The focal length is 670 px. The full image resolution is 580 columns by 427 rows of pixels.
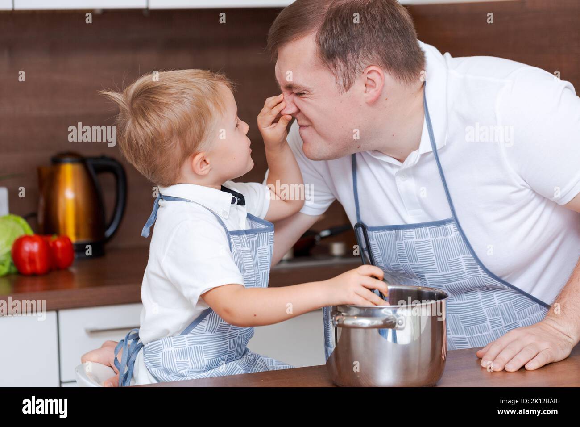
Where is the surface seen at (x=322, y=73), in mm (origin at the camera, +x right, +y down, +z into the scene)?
(60, -255, 1217)

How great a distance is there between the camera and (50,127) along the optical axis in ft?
7.11

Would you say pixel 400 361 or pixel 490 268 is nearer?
pixel 400 361

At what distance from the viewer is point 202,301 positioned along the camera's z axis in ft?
3.48

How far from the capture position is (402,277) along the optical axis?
1339 mm

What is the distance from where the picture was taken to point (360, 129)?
1.25 m

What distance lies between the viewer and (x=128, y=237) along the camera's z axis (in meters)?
2.25

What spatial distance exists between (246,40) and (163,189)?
4.21ft

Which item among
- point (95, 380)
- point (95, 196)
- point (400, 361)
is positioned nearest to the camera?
point (400, 361)

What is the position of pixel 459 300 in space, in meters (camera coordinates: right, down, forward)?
(0.33, 0.17, 1.29)

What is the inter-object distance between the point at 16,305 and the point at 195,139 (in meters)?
0.80

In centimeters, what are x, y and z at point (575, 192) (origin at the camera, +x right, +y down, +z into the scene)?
(48, -4, 112)

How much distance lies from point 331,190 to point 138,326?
63cm

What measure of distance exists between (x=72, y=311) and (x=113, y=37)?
3.17ft

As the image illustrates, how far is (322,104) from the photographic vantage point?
1.24m

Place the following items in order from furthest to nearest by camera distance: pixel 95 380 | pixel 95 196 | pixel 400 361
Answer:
pixel 95 196
pixel 95 380
pixel 400 361

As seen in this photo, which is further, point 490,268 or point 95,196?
point 95,196

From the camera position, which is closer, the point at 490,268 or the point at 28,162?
the point at 490,268

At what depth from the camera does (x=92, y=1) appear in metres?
1.85

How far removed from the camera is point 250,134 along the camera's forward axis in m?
2.32

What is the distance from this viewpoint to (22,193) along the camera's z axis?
2.14 meters

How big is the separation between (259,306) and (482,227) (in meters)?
0.52

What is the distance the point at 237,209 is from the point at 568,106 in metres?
0.59
